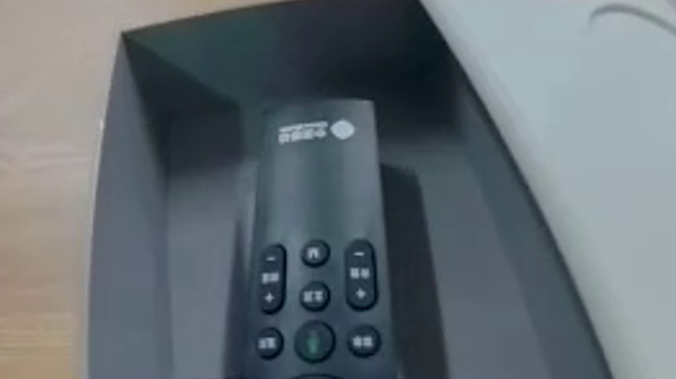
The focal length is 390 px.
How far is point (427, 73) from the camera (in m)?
0.175
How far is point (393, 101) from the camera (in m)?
0.176
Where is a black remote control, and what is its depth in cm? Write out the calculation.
Location: (318, 364)
Edges: (246, 346), (393, 346)
Span in the image = 393 - 246 = 147 px
Actual span ~ 4.0 cm
Depth = focal length * actual span / span in the image = 390 * 4.0 / 147 = 10.6 cm
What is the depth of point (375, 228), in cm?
11.5
